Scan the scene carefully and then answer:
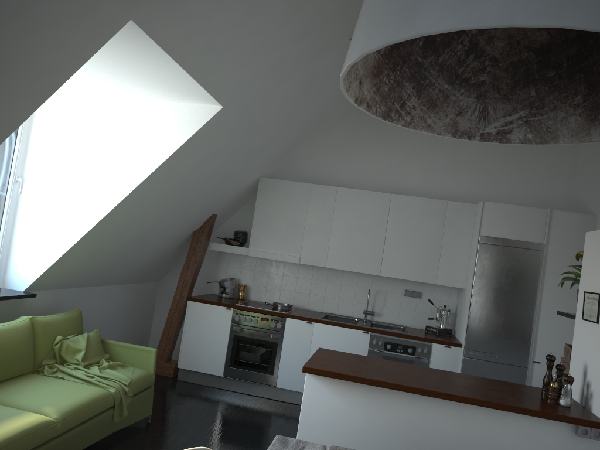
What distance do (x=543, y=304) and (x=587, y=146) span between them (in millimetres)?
1841

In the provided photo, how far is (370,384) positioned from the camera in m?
3.02

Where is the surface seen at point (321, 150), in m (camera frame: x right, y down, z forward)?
(0.26, -0.90, 6.32)

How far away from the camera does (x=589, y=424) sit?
280 cm

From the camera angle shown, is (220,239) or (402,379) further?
(220,239)

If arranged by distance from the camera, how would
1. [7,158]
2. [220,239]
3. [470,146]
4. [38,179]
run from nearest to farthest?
[38,179] < [470,146] < [220,239] < [7,158]

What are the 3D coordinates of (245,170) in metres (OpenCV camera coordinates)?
(-0.57, -0.57, 5.43)

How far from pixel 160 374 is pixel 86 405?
2.53 m

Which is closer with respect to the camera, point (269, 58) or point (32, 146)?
point (269, 58)

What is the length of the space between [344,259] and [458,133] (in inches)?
171

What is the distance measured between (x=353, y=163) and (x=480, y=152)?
146 cm

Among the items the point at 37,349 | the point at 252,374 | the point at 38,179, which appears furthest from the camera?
the point at 252,374

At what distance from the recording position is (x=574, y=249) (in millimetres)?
5052

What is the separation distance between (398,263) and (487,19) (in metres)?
4.96

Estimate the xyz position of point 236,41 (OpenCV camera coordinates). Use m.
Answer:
(-0.41, -1.18, 3.35)

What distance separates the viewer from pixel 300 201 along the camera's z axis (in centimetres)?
584

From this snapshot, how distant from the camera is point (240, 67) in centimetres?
364

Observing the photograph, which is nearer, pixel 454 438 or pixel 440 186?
pixel 454 438

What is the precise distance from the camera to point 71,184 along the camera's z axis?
4113 millimetres

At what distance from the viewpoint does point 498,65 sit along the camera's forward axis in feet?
4.52

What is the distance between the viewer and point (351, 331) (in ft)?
17.6

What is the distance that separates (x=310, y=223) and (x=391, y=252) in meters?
0.94

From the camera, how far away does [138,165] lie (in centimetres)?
403
